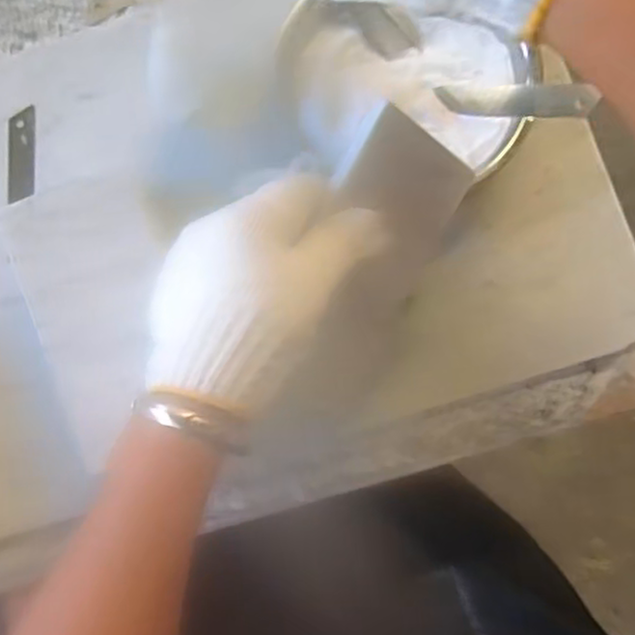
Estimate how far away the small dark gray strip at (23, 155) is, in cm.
46.2
